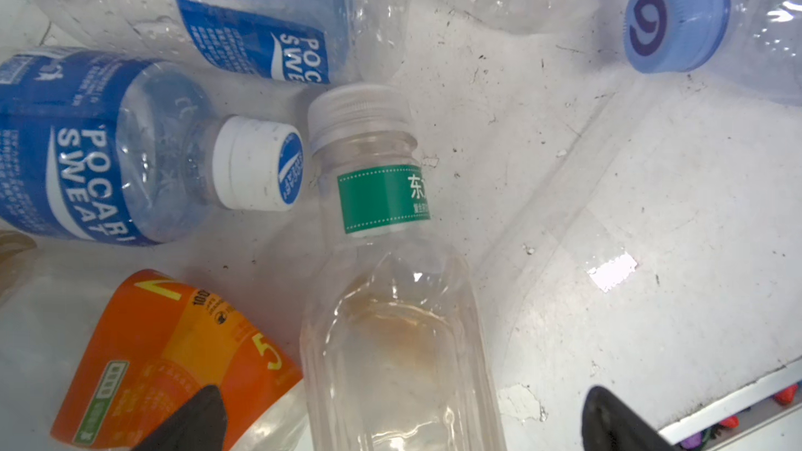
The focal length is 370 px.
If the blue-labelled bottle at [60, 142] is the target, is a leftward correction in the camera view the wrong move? no
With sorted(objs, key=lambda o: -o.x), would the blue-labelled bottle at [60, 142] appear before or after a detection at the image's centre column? after
